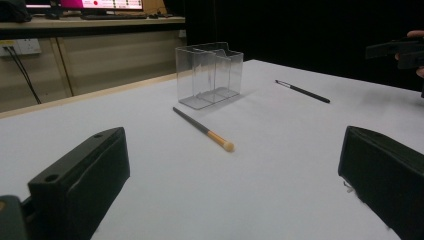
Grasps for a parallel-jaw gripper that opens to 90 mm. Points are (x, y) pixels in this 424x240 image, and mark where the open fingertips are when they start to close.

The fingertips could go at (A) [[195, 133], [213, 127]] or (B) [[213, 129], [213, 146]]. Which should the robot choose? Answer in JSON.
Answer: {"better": "A", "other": "slips"}

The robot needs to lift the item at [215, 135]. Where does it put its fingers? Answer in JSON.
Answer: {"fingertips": [[201, 143], [223, 132]]}

